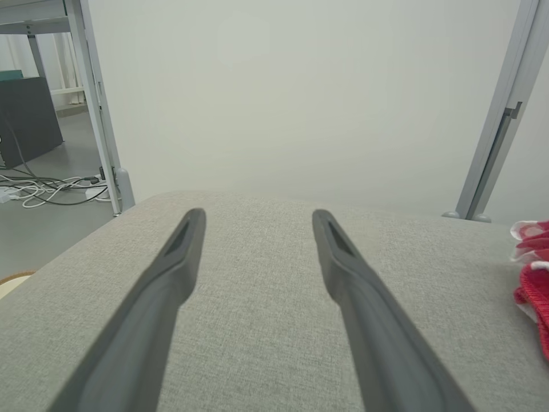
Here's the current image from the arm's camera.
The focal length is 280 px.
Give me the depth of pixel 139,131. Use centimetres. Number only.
84.6

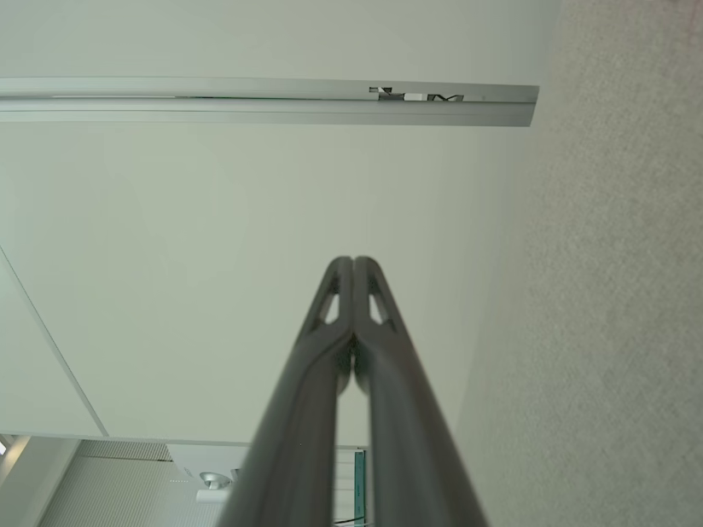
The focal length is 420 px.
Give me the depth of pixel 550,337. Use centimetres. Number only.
30.2

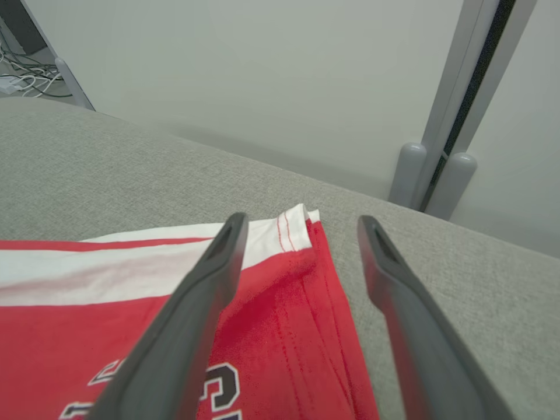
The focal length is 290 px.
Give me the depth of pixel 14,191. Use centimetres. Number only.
25.5

